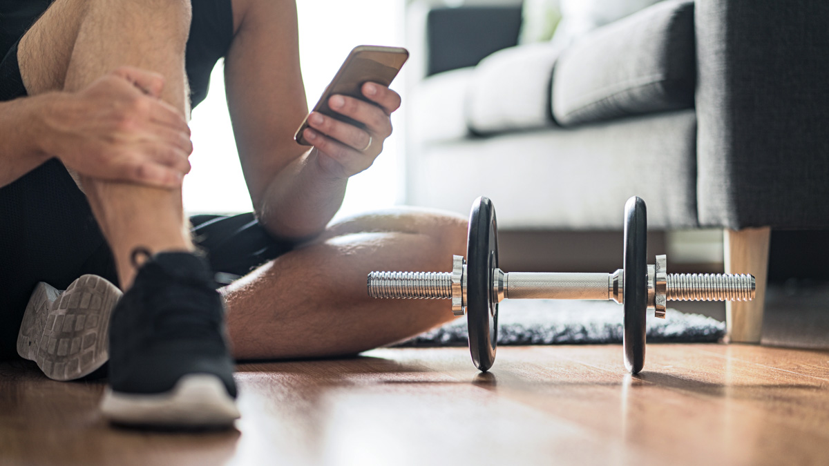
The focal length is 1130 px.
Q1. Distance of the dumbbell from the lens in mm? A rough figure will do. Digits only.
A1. 1128

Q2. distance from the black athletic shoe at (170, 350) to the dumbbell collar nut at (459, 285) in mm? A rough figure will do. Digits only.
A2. 344

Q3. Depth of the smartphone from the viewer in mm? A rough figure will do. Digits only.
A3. 1133

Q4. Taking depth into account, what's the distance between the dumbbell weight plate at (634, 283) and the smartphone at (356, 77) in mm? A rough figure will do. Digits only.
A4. 340

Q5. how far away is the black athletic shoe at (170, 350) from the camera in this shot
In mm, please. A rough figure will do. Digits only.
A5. 855

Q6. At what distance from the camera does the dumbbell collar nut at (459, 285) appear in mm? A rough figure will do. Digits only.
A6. 1111

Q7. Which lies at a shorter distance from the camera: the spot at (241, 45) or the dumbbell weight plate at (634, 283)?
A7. dumbbell weight plate at (634, 283)

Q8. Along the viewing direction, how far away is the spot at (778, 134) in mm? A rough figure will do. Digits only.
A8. 1394

